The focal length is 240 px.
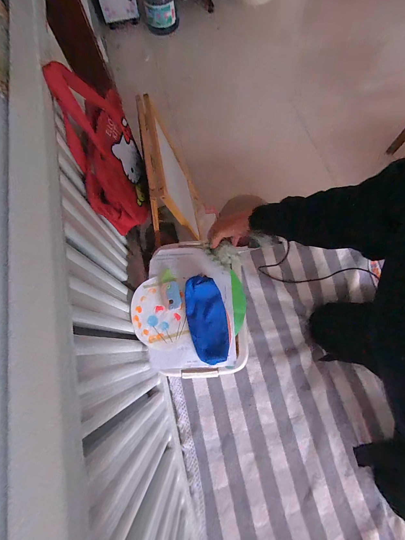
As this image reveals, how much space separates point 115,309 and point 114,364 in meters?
0.116

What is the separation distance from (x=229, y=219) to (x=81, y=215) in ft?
1.040

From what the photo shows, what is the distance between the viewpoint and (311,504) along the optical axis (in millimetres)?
627

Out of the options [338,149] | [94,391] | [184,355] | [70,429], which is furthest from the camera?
[338,149]

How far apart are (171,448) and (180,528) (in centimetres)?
14.5

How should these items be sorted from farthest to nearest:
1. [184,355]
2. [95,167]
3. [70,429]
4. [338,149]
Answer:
[338,149] > [184,355] > [95,167] > [70,429]

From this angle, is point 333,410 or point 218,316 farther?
point 333,410

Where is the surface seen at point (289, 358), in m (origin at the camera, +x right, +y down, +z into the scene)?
(0.267, 0.271, 0.735)

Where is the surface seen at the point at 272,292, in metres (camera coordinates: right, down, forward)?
(0.232, 0.075, 0.786)

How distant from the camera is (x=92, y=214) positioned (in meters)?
0.472

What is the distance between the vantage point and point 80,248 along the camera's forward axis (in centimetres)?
38.6

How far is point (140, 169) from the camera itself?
612 mm

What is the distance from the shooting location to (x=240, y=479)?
642 mm

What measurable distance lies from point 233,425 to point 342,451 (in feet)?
0.974

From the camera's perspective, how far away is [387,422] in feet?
2.142

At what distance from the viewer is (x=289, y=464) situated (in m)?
0.648

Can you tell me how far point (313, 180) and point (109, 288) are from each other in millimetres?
2088

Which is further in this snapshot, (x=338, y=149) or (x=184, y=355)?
(x=338, y=149)

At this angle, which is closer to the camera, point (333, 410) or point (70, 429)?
point (70, 429)

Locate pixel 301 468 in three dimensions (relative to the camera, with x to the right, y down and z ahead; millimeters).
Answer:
(268, 537, 648)

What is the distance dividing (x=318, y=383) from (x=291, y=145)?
5.946 feet

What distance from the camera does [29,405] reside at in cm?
22.0

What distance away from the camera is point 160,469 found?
53.5 cm
